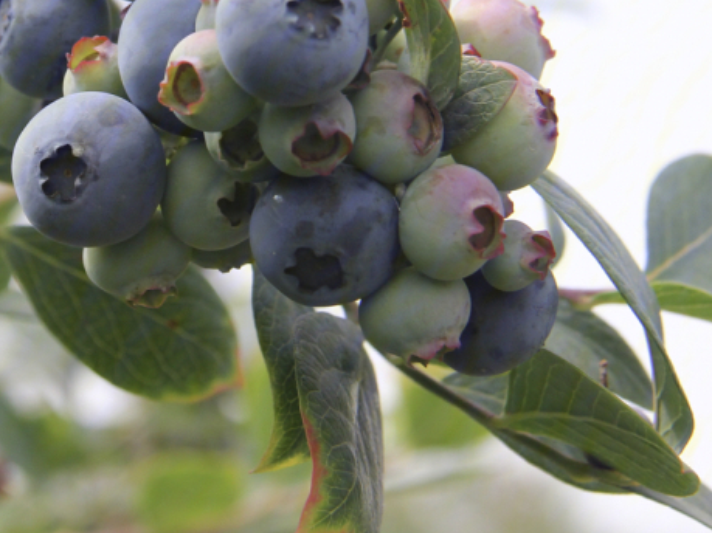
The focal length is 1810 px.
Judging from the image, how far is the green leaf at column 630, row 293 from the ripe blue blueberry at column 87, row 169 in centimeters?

approximately 5.5 centimetres

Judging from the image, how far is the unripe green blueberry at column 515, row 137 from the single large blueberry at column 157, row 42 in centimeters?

approximately 3.7 centimetres

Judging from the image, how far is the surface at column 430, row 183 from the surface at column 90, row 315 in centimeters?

approximately 6.5 centimetres

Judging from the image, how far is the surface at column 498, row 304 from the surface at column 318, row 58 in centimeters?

approximately 3.6 centimetres

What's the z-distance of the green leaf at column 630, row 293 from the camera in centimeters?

approximately 17.9 centimetres

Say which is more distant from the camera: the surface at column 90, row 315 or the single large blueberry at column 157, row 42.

the surface at column 90, row 315

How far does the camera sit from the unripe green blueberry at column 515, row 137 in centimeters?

approximately 17.9 centimetres

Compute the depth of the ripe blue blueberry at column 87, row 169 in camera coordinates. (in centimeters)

approximately 17.6 centimetres

